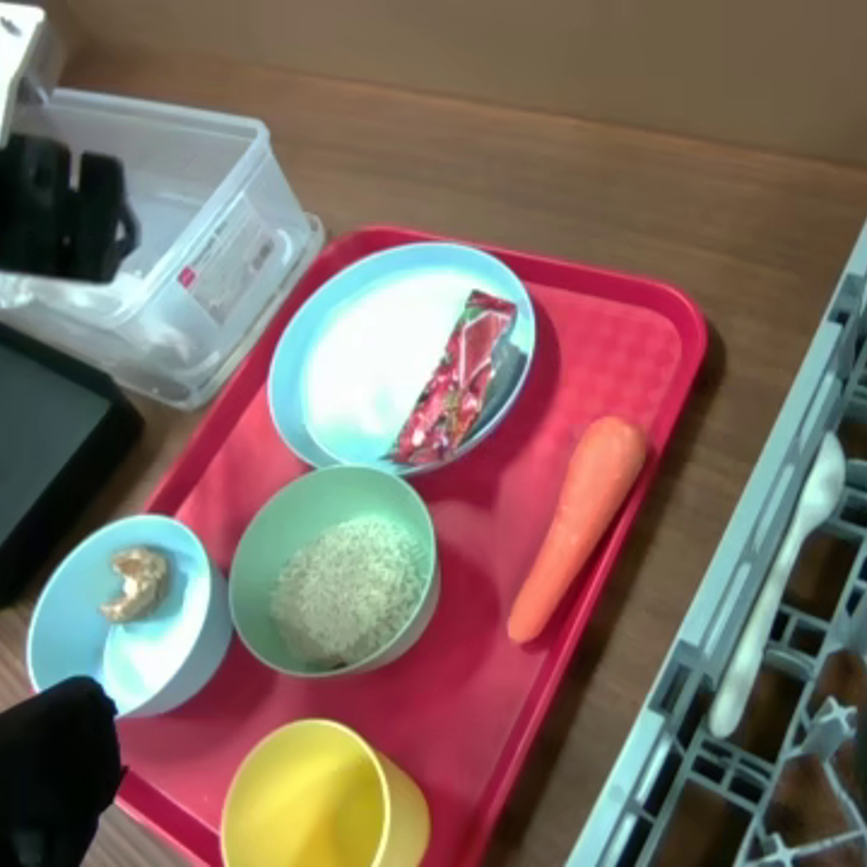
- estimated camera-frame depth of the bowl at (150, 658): 46.2 cm
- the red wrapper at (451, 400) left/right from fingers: left: 2.2 cm
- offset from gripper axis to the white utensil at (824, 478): right: 16.2 cm and down: 10.4 cm
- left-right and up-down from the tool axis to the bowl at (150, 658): left: 19.9 cm and down: 24.3 cm
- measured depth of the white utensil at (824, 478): 37.3 cm
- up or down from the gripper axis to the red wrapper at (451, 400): down
